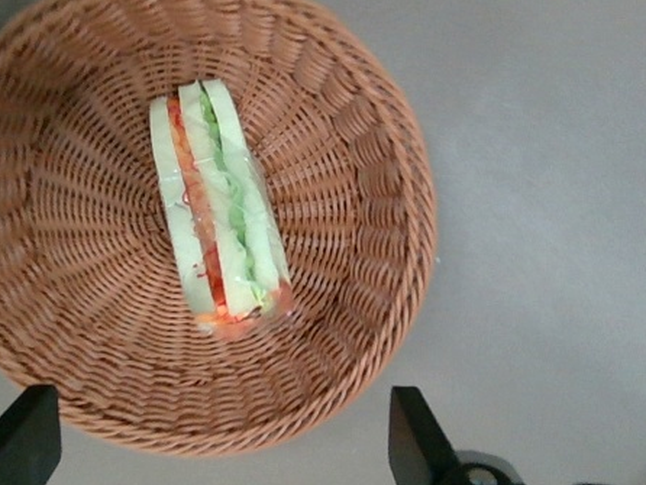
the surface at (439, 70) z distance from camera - 35.4 cm
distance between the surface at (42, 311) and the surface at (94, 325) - 3.5 cm
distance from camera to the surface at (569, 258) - 39.2 cm
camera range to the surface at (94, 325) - 37.3 cm
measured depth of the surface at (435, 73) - 35.4 cm
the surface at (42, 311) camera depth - 35.8 cm
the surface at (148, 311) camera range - 37.1 cm
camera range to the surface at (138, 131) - 33.7 cm
